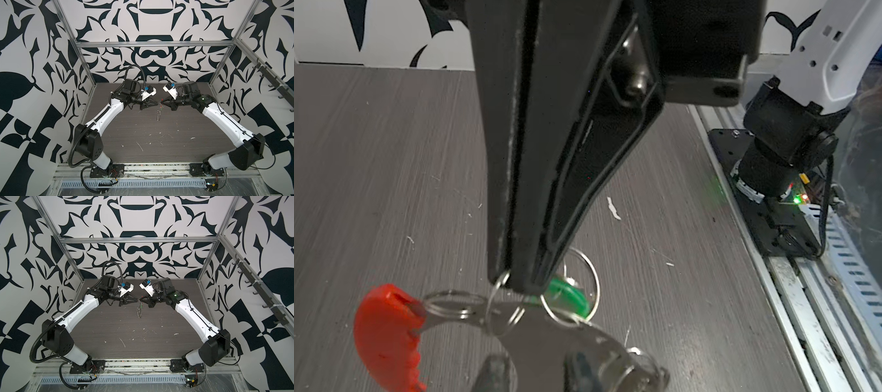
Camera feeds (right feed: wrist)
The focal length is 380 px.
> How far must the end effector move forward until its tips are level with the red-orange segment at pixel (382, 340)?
Approx. 4.6 centimeters
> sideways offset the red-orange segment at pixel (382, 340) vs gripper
6.0 centimeters to the left
